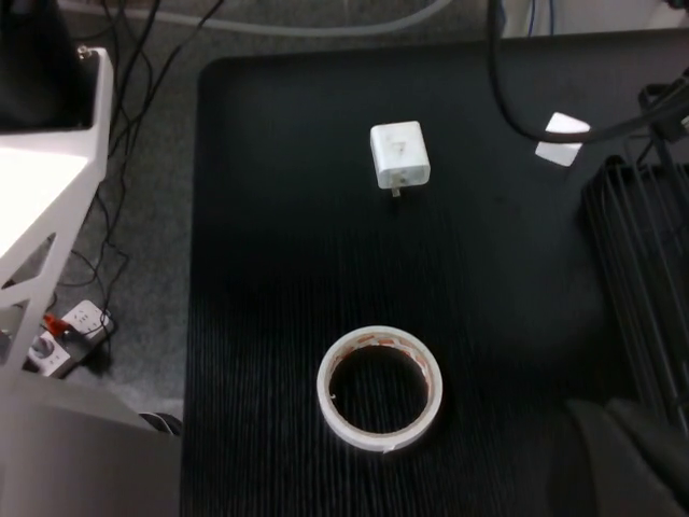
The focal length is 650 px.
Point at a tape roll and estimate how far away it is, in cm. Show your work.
Location: (369, 336)
Edge pixels: (379, 326), (379, 451)
Span in pixels = 451 - 326 = 125 px
Physical span: about 9.5 cm
Distance = focal length * physical span / span in pixels = 650 * 9.5 / 125 = 49.4 cm
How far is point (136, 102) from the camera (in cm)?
155.5
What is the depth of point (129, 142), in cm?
149.1
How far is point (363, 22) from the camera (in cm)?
165.9
